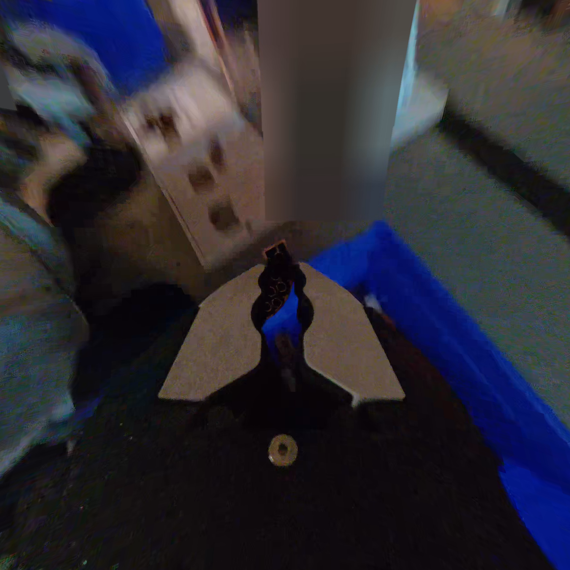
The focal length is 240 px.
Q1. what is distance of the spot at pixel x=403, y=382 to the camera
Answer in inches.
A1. 2.6 inches

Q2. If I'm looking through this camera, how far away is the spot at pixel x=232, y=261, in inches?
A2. 12.8 inches

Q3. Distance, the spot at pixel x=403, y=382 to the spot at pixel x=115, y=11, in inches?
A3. 25.5 inches

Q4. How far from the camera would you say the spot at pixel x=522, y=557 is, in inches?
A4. 1.6 inches

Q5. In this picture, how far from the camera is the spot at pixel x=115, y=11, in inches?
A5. 15.2 inches

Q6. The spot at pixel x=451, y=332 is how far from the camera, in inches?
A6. 6.7 inches

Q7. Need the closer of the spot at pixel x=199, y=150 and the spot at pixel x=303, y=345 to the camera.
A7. the spot at pixel x=303, y=345

